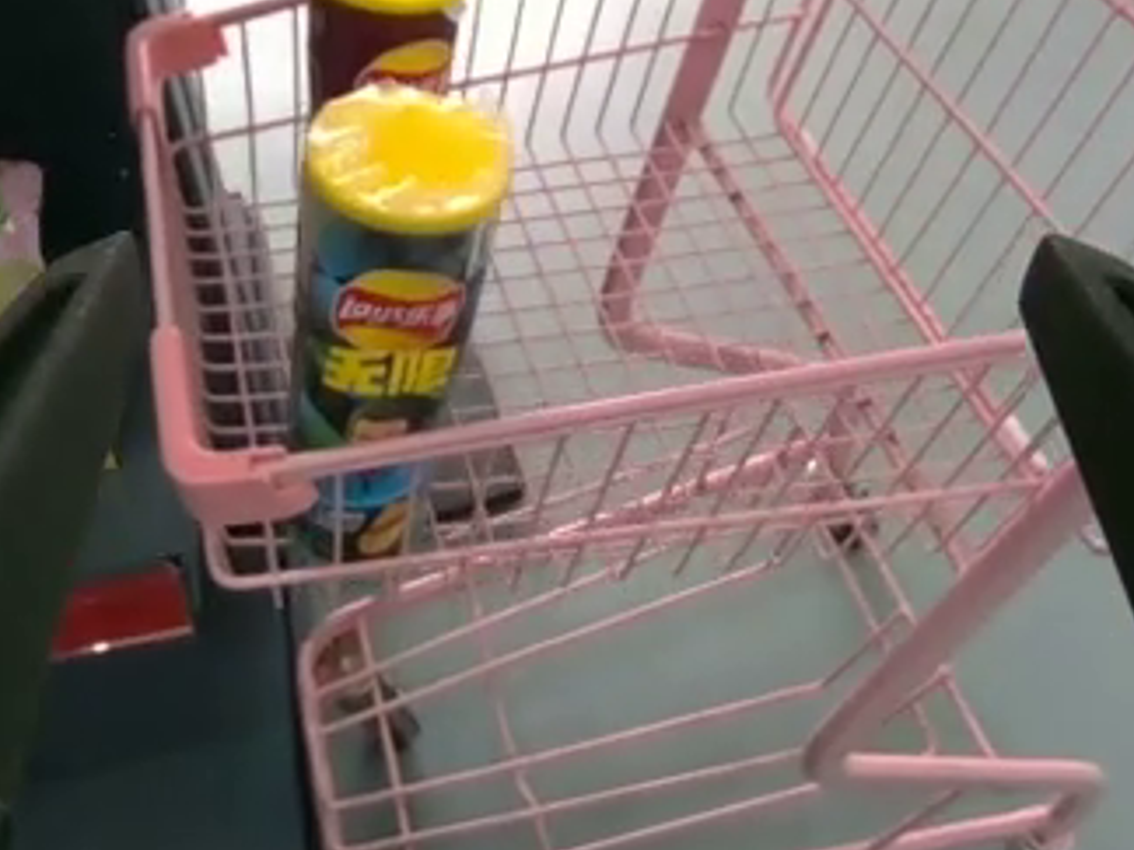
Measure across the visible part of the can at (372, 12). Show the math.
Real span ≈ 6.0 cm
Opposite edges: (310, 14), (457, 11)
Span in pixels = √((457 − 310)² + (14 − 11)²) = 147 px
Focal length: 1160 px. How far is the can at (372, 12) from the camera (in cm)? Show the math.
Distance from the camera = focal length × real span ÷ span in pixels = 1160 × 6.0 ÷ 147 = 47.3 cm
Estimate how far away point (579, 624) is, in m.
1.154
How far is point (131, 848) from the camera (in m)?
0.913
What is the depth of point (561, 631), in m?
1.156
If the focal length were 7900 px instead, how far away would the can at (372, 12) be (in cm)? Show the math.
Distance from the camera = focal length × real span ÷ span in pixels = 7900 × 6.0 ÷ 147 = 322.4 cm
